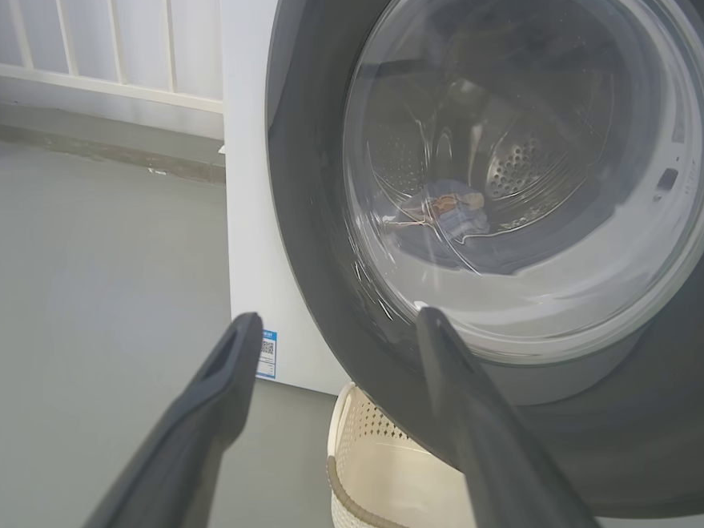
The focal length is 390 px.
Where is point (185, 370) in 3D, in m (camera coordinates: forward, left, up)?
(0.663, 0.282, -0.182)

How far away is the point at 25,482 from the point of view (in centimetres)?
47.9

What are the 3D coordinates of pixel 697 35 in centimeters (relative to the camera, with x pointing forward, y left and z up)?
(30.9, -29.3, 19.3)

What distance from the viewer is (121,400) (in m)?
0.602

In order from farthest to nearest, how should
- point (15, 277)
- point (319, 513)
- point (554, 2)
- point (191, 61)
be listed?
point (191, 61) > point (15, 277) > point (319, 513) > point (554, 2)

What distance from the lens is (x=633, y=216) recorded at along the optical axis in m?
0.430

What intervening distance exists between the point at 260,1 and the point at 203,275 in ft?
2.063

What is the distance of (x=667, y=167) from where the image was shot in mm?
399

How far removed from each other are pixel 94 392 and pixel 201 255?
39.7cm

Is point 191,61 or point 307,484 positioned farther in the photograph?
point 191,61

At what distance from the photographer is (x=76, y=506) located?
46.8 centimetres

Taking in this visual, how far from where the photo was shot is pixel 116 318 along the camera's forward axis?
73.8cm

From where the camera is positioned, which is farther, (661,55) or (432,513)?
(432,513)

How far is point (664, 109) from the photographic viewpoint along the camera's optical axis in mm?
372

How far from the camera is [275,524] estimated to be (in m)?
0.489

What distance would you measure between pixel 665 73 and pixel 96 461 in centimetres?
80.0

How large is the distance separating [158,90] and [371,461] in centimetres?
125.6

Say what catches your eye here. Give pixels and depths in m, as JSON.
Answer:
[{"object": "white railing", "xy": [79, 84], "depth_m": 1.251}]
